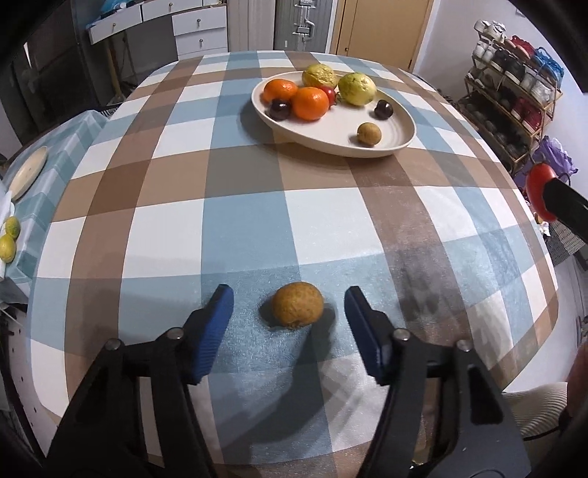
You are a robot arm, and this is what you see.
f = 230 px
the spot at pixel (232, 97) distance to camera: 268 mm
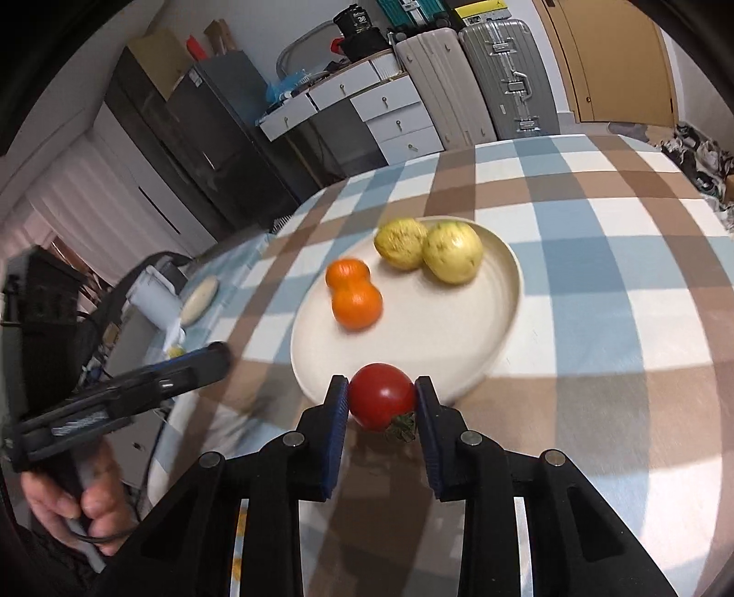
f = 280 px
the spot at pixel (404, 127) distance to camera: 1255 mm
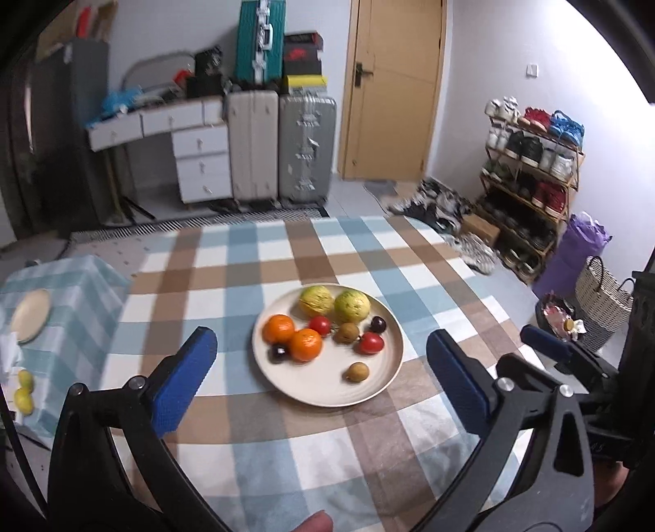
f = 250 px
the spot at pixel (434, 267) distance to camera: 495 mm
